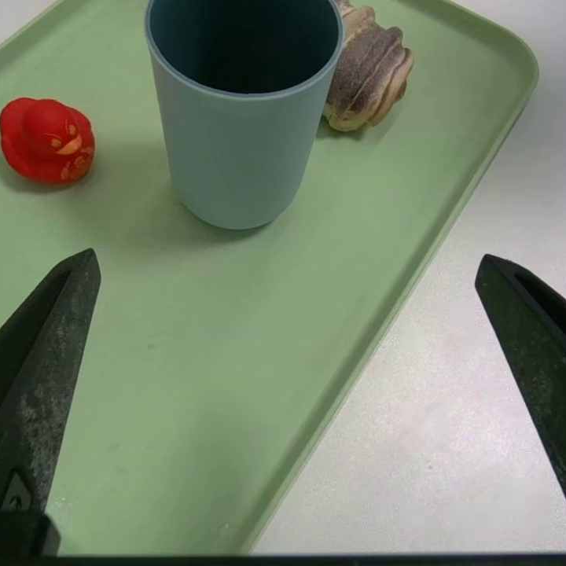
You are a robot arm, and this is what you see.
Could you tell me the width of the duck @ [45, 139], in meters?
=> Around 0.047 meters, I'd say.
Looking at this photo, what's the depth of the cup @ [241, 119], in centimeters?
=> Estimated at 17.6 centimeters.
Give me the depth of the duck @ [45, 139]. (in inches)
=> I'd estimate 9.5 inches.
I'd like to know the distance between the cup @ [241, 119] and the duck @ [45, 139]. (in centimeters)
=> About 11.5 centimeters apart.
